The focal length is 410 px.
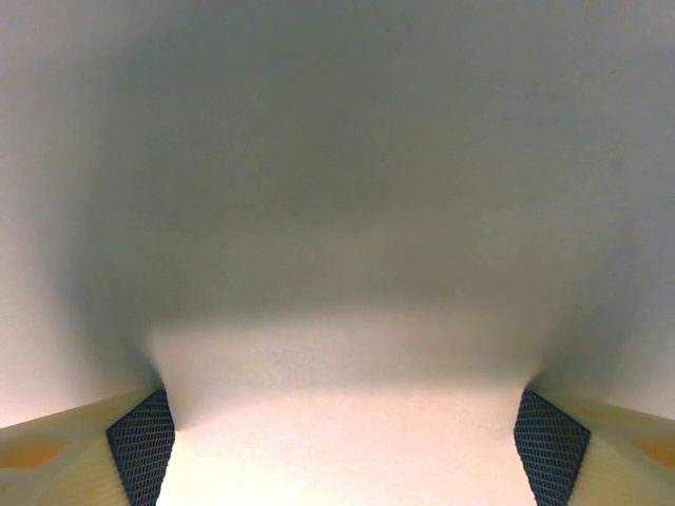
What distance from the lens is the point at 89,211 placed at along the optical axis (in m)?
0.073

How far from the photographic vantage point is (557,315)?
80 mm

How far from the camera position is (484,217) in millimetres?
72

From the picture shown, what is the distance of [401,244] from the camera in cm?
7.4

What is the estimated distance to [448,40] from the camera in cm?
6.1

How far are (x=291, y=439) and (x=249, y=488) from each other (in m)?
0.021

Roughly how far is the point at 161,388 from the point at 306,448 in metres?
0.036

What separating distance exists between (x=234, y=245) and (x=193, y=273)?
0.034ft

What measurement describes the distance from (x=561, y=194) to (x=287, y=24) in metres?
0.052

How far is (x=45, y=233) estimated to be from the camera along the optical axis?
75mm

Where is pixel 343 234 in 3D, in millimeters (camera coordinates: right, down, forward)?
(1, -4, 74)

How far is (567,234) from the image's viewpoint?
73 mm

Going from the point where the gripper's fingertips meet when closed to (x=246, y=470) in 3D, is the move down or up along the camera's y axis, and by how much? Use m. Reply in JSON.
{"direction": "down", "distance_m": 0.017}

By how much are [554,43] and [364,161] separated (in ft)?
0.108

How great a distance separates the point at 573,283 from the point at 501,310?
14 millimetres

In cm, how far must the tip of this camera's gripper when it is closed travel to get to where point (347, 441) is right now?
0.8

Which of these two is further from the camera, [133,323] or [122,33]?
[133,323]

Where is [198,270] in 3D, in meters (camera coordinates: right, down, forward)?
(-0.026, 0.002, 0.077)

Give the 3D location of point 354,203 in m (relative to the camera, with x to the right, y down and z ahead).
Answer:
(0.003, -0.009, 0.071)

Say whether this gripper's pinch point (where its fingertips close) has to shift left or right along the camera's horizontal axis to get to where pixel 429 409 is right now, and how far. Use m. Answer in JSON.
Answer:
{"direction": "right", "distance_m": 0.019}

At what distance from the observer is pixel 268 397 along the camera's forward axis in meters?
0.090

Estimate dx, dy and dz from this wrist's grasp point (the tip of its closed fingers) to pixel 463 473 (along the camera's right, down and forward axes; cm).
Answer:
(2.8, 1.7, 0.5)

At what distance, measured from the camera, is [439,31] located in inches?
2.37

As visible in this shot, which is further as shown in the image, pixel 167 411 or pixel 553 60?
pixel 167 411
